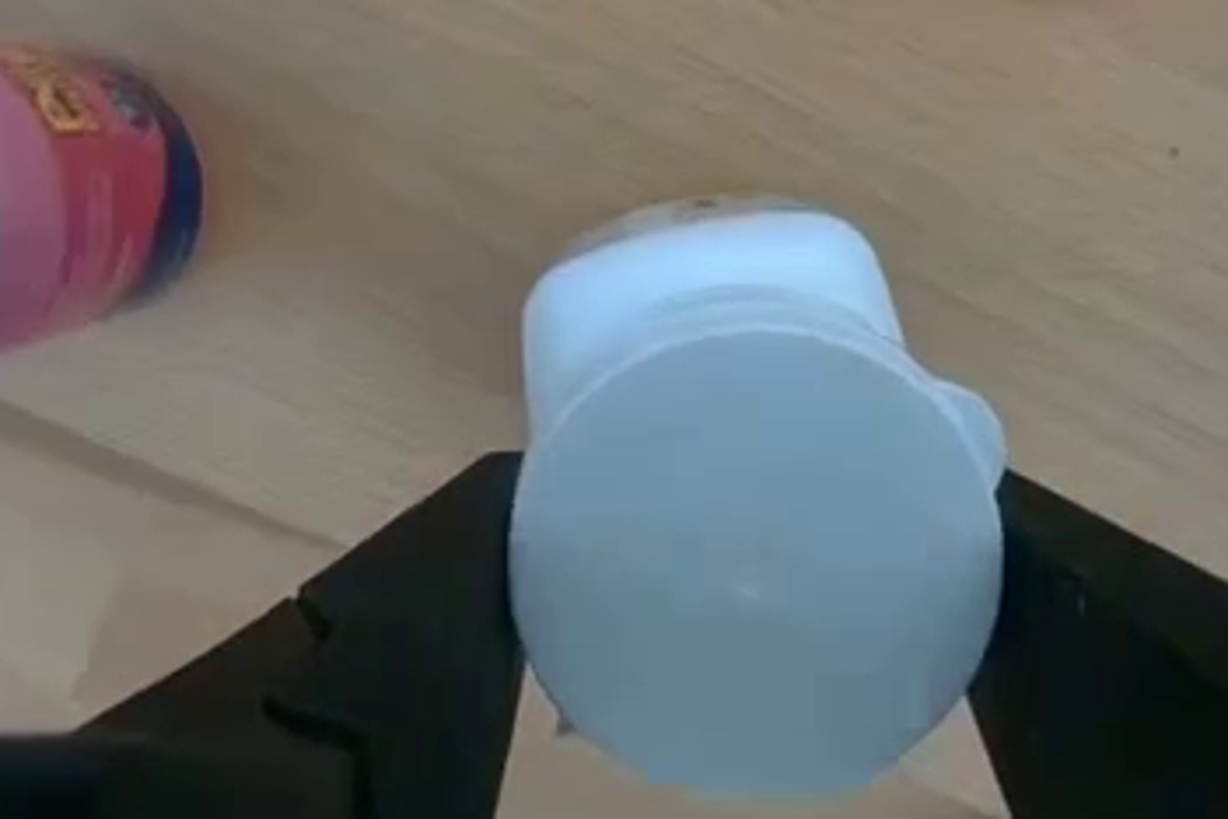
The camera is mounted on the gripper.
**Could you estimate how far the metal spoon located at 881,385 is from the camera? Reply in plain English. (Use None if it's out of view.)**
None

